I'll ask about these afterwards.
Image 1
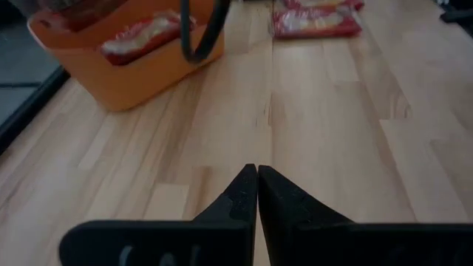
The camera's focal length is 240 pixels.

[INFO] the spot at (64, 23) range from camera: 370 millimetres
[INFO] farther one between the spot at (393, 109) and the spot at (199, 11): The spot at (199, 11)
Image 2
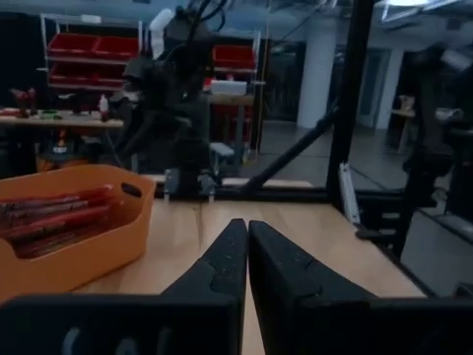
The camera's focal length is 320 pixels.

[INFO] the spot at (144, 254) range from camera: 523 millimetres
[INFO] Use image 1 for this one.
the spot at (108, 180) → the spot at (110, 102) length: 124 millimetres
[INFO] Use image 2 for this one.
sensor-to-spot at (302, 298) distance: 59 millimetres
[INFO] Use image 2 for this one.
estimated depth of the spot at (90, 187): 564 millimetres
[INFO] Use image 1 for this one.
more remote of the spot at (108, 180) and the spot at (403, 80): The spot at (403, 80)
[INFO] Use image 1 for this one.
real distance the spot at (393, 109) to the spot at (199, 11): 367 millimetres
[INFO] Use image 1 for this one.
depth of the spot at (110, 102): 354 millimetres
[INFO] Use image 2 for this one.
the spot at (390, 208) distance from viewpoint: 836 millimetres
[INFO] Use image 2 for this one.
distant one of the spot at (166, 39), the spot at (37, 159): The spot at (37, 159)
